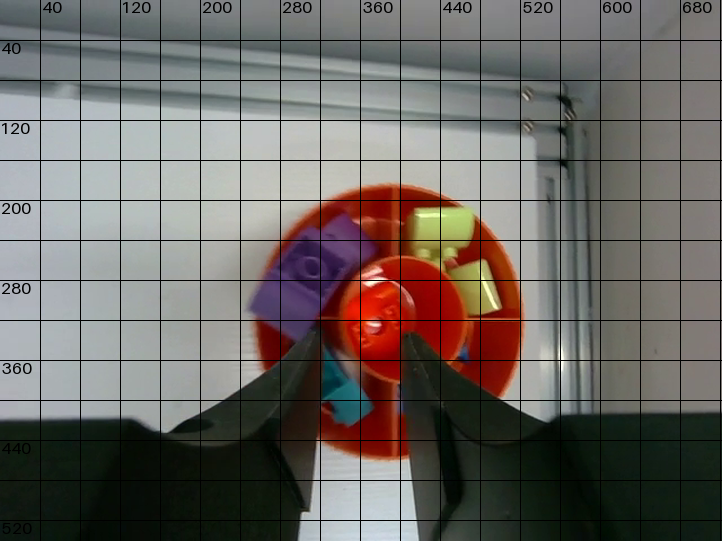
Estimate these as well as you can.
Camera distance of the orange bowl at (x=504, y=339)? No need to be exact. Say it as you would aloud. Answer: twenty-six centimetres
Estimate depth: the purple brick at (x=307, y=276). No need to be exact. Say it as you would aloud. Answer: twenty-two centimetres
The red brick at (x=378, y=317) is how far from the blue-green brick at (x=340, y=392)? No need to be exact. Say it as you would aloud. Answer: five centimetres
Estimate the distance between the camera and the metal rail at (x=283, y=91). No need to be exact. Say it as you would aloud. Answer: thirty-five centimetres
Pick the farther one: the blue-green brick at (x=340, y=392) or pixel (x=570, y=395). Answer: pixel (x=570, y=395)
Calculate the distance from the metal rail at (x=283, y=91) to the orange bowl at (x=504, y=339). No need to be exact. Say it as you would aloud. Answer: twenty-six centimetres
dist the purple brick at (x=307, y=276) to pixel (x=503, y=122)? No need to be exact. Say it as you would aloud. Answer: twenty-six centimetres
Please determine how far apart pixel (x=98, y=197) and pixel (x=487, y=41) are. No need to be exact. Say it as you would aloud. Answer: thirty-two centimetres
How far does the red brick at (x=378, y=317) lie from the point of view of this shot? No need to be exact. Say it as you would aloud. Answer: twenty-eight centimetres
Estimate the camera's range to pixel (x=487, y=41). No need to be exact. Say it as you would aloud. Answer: thirty-six centimetres
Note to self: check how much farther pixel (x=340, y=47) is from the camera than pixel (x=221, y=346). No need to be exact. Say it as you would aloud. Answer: five centimetres
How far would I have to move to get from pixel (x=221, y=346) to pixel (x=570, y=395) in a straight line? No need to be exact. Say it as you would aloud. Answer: twenty-nine centimetres
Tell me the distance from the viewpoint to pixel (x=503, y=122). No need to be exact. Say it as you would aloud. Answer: thirty-eight centimetres
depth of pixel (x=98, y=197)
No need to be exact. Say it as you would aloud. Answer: thirty-one centimetres
